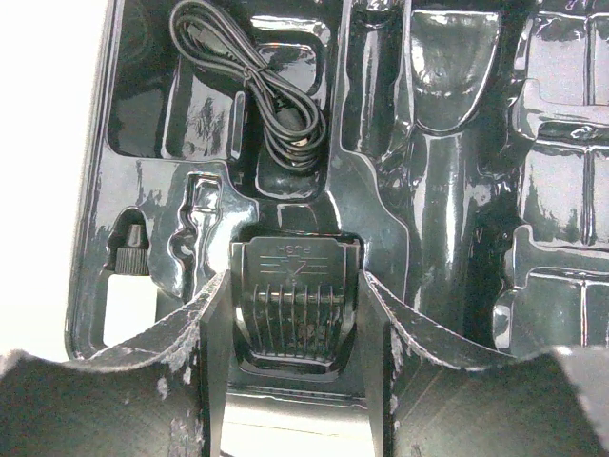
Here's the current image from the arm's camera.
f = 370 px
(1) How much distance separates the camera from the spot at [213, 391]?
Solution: 95 millimetres
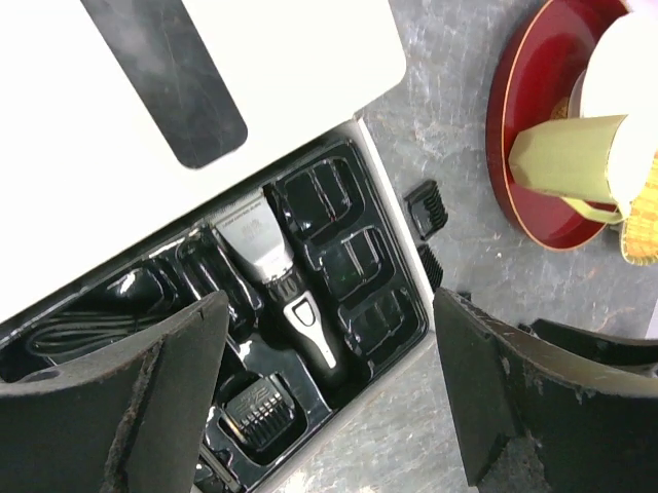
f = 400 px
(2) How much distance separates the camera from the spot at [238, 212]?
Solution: 268 millimetres
